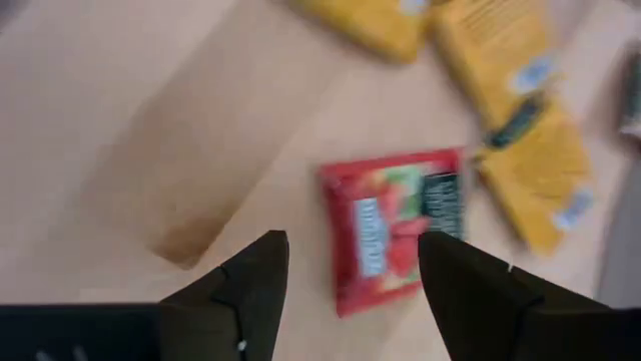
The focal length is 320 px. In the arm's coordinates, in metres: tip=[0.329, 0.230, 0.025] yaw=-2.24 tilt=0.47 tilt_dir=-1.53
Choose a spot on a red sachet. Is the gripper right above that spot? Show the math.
Red sachet: pixel (395, 230)
Going straight down, the gripper lands at: (328, 225)
Error right in the picture ≈ 0.028 m
Error up in the picture ≈ -0.003 m
Picture right, in the arm's axes = (cos(yaw), sin(yaw)) = (cos(-2.24), sin(-2.24)) = (-0.620, -0.784)
Picture up, in the arm's axes = (-sin(yaw), cos(yaw)) = (0.784, -0.620)
Move = error right * picture right + error up * picture up = 0.028 * (-0.620, -0.784) + (-0.003) * (0.784, -0.620) = (-0.020, -0.020) m
Goal = tip + move = (0.329, 0.230) + (-0.020, -0.020) = (0.309, 0.210) m
Distance to move = sqrt((-0.020)^2 + (-0.020)^2) = 0.028 m
Lined up (within 0.02 m)? 0.028 >= 0.02, so no
